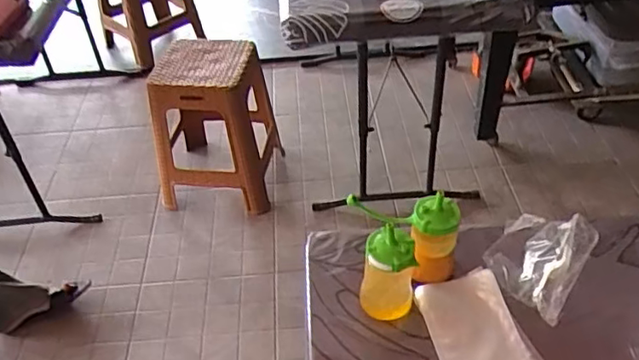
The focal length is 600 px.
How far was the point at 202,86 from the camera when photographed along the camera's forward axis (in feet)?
5.41

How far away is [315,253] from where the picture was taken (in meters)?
0.87

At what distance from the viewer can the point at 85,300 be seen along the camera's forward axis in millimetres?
1697

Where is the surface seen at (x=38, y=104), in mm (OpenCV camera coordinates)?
(-1150, -309, 2466)

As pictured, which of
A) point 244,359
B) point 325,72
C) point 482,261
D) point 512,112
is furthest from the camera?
point 325,72

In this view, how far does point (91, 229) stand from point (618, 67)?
178.8cm

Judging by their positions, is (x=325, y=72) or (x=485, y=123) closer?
(x=485, y=123)

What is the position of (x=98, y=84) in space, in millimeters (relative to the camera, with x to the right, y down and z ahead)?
(-892, -387, 2430)

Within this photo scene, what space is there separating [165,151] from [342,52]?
0.97 m

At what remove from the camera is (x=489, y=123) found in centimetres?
207.5

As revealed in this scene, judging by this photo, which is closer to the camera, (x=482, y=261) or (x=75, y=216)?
(x=482, y=261)

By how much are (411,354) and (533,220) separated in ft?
0.96

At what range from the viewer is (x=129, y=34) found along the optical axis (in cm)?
246.0

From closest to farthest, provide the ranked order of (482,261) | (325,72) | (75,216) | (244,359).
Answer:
(482,261)
(244,359)
(75,216)
(325,72)

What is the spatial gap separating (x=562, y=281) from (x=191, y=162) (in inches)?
61.40

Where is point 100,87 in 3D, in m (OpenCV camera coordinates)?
(-0.884, -0.372, 2.425)

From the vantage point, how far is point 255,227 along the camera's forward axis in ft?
6.33

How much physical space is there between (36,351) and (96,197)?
1.902 feet

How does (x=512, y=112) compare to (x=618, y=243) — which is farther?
(x=512, y=112)

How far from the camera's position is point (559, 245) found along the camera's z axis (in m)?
0.84

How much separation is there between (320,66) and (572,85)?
1.02 meters

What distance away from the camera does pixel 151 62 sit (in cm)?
257.0

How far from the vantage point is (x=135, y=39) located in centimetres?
249.1
